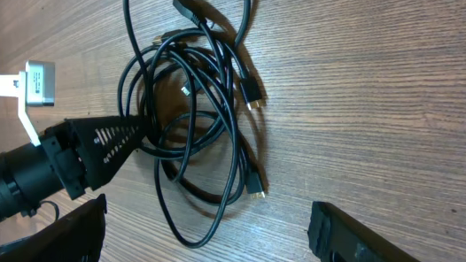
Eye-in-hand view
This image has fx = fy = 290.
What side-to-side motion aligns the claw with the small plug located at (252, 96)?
Roughly 0.035 m right.

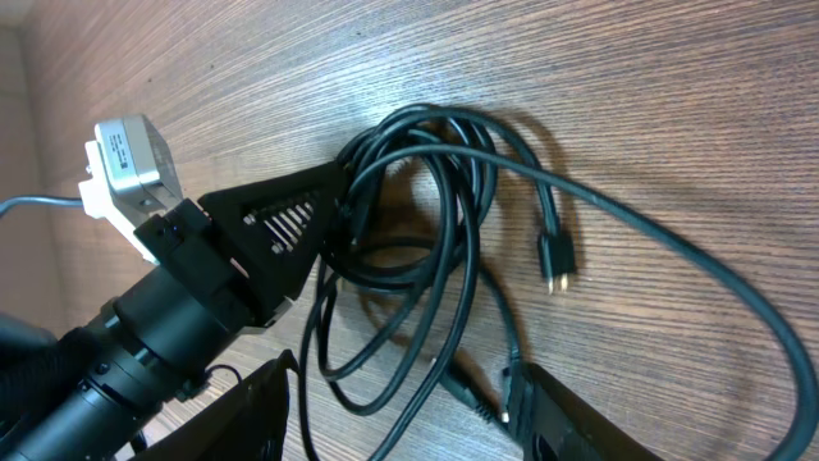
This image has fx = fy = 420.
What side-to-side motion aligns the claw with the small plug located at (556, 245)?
Roughly 0.067 m right.

